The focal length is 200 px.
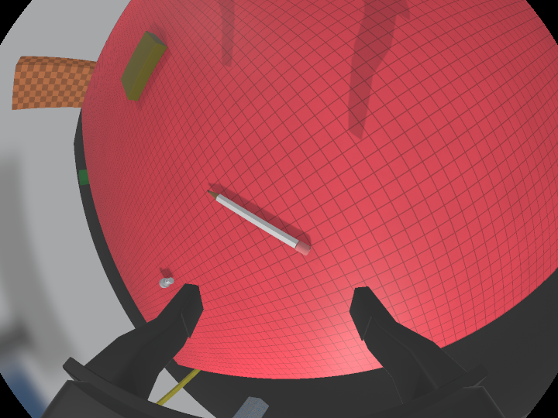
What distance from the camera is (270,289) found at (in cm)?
18.7

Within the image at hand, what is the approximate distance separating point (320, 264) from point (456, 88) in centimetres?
17.9

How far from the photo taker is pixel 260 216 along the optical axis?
0.175m

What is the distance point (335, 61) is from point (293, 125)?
6.4cm

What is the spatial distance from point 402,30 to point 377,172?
123mm

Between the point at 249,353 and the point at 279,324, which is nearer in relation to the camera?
the point at 279,324

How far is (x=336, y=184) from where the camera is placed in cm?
14.3

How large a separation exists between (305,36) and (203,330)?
391 mm

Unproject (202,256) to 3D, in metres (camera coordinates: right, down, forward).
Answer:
(-0.090, 0.056, 0.220)

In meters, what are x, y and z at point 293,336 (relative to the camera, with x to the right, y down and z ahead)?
(0.016, 0.139, 0.189)

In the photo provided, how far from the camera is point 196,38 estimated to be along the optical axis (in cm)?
16.9

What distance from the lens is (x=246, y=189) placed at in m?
0.176

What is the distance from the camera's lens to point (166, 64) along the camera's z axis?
197 millimetres

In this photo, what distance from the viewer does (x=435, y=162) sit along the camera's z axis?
10.8cm

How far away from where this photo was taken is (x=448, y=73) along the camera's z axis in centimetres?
8.6

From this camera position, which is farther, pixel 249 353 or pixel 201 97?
pixel 249 353

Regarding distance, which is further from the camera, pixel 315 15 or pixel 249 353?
pixel 249 353
